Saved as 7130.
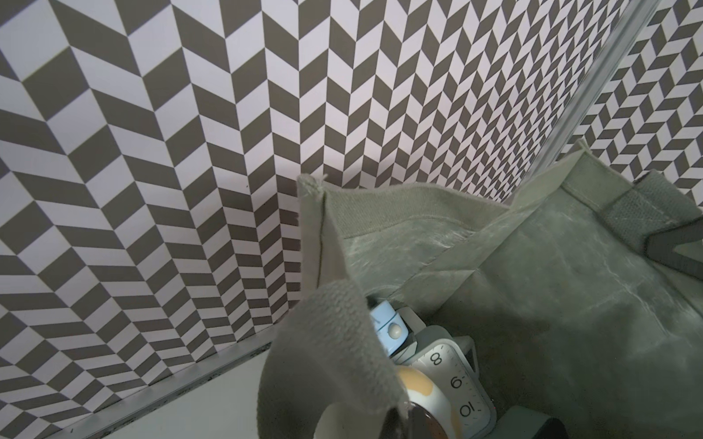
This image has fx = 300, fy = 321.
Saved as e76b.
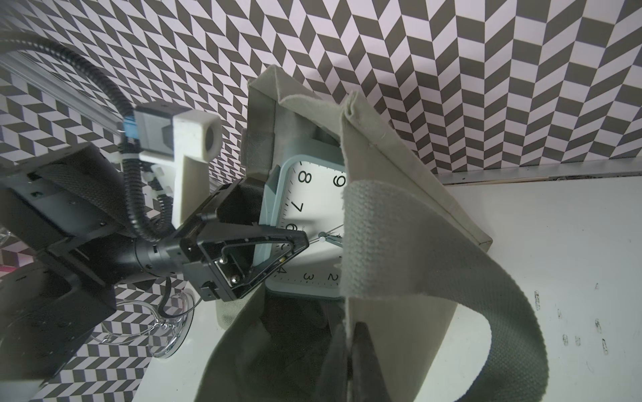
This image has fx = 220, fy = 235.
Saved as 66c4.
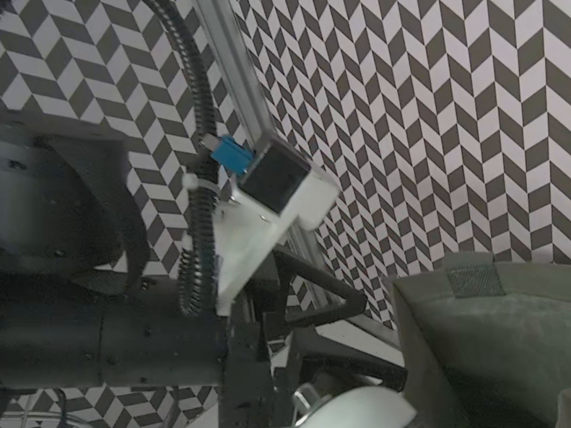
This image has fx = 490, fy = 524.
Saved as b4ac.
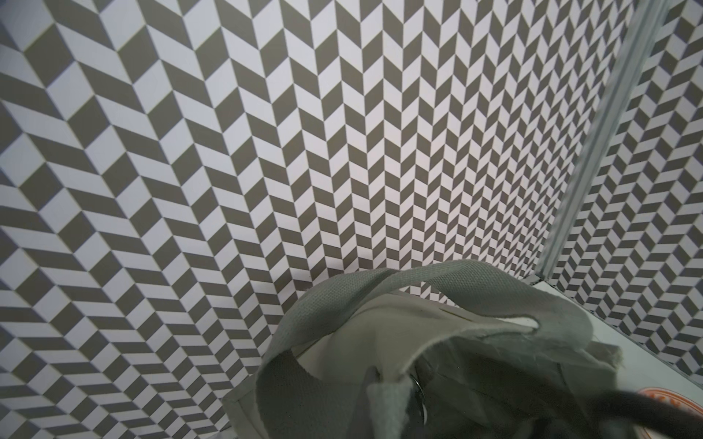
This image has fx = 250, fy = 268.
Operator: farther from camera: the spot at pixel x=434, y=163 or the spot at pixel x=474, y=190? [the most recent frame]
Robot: the spot at pixel x=474, y=190
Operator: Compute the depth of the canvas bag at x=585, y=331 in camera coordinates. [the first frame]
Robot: 21.4 centimetres
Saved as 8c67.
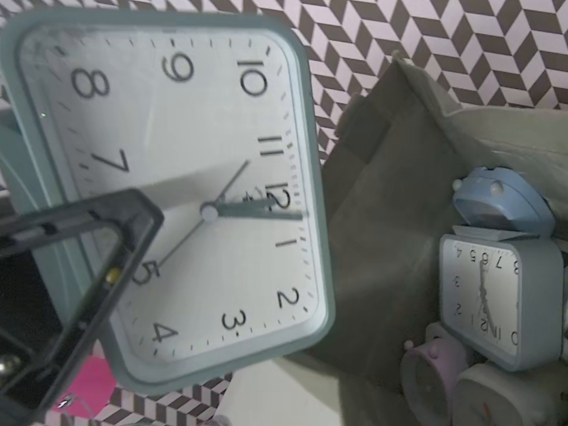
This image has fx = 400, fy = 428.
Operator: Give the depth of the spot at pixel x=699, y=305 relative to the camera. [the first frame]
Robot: 16.7 centimetres
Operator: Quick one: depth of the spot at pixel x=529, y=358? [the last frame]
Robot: 26.5 centimetres
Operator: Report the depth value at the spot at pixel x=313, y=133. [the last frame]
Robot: 20.3 centimetres
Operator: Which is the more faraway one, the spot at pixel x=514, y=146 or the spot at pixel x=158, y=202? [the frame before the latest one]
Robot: the spot at pixel x=514, y=146
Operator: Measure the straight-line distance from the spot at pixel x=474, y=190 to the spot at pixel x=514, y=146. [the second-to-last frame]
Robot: 9.7 centimetres
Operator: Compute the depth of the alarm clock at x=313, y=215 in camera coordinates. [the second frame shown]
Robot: 22.0 centimetres
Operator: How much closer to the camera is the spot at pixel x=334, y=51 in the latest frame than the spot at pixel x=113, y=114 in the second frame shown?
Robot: 12.7 centimetres
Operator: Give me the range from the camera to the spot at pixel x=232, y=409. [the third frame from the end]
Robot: 27.1 centimetres
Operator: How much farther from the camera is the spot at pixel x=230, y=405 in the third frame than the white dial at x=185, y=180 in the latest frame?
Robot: 7.6 centimetres
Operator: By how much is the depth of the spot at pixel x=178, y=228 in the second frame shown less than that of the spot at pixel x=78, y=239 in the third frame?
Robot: 5.9 centimetres
